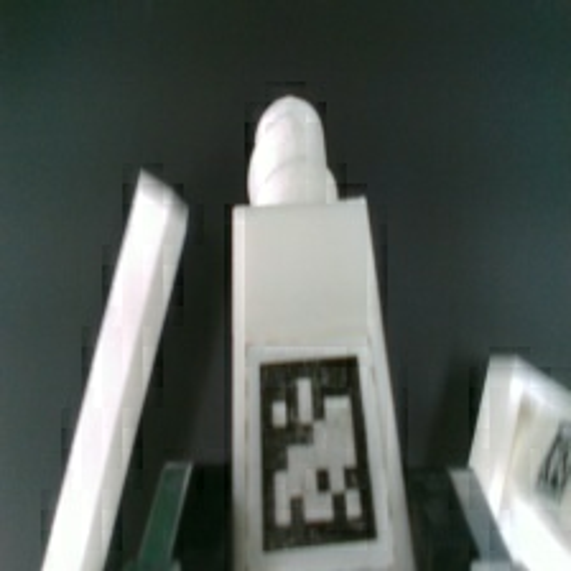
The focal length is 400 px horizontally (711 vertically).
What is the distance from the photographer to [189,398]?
0.814ft

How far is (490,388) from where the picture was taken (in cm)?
23.3

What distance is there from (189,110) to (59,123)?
86mm

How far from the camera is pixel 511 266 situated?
24.5 centimetres

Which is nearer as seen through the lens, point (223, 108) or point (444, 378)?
point (444, 378)

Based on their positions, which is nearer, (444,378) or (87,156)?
(444,378)

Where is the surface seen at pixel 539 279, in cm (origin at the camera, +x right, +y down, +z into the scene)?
(15.0, -0.1, 24.4)

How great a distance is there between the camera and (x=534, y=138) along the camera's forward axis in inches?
10.00

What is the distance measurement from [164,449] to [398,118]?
0.188m

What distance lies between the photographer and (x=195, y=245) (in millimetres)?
259

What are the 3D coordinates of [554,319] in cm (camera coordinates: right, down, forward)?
(15.8, 1.3, 24.0)

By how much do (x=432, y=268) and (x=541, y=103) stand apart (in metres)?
0.094

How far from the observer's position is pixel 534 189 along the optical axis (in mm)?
250

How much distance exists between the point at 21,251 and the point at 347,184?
0.210m

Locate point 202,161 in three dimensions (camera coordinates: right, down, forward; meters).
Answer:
(-0.057, -0.044, 0.265)

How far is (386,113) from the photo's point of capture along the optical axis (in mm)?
262

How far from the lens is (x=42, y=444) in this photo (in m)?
0.247

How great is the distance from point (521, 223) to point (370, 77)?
0.348 feet

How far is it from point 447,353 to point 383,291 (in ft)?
0.139

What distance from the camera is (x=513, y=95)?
0.258 metres
